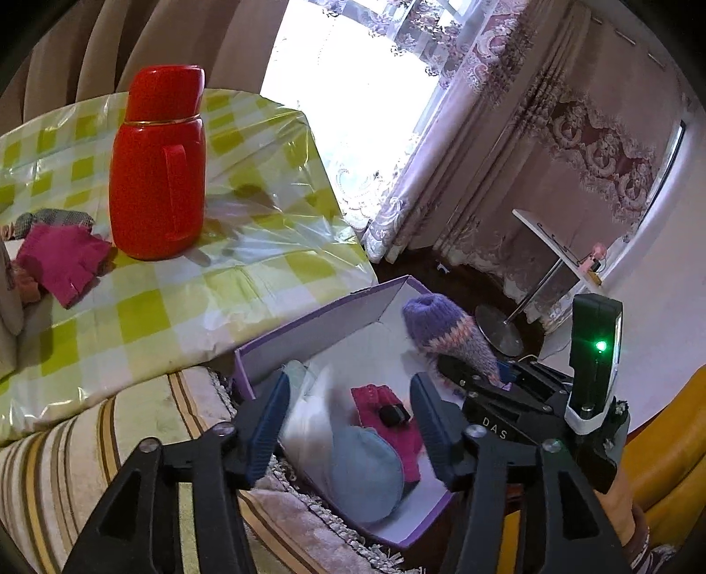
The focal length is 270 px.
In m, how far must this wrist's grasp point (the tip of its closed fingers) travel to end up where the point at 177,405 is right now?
0.131

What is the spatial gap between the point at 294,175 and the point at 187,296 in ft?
0.903

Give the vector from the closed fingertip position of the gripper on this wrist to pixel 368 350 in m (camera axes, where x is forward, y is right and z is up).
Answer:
(0.304, 0.032, -0.039)

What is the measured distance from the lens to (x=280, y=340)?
0.282 meters

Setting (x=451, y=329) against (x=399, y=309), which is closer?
(x=451, y=329)

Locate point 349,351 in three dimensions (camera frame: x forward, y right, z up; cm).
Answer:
(42.0, 0.2, -7.3)

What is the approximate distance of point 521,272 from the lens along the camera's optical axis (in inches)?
63.66

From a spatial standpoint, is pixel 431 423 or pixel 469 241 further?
pixel 469 241

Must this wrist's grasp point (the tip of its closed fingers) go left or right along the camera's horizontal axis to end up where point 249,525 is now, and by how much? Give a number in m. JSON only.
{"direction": "left", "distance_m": 0.051}

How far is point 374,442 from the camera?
10.86 inches

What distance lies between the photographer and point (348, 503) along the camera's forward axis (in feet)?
0.765

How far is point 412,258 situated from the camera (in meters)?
1.714

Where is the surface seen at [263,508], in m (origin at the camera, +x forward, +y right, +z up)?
(0.113, -0.047, -0.112)

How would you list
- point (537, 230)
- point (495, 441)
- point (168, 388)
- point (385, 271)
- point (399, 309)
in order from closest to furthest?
point (495, 441)
point (168, 388)
point (399, 309)
point (537, 230)
point (385, 271)

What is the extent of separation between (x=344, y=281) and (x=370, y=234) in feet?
3.413

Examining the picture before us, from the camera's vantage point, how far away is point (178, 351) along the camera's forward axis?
21.8cm

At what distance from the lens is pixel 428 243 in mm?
1735

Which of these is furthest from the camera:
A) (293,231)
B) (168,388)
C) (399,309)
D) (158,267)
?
(399,309)

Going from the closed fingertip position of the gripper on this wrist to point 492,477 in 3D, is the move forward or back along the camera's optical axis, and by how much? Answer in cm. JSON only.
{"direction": "back", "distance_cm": 7.7}

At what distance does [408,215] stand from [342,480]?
3.886 feet

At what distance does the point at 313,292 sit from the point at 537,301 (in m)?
1.851

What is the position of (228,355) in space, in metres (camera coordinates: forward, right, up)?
(0.247, -0.118, -0.050)

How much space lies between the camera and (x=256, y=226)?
379 mm

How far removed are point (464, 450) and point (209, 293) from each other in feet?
0.930

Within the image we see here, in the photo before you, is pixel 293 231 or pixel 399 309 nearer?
pixel 293 231

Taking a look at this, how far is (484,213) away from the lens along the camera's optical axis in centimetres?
149.3

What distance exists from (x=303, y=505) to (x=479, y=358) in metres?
0.168
